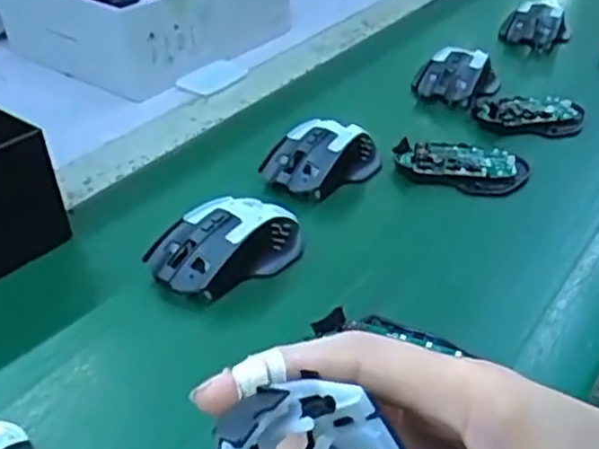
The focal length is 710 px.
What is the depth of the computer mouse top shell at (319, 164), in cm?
59.6
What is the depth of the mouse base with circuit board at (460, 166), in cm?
61.6
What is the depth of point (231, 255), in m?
0.480
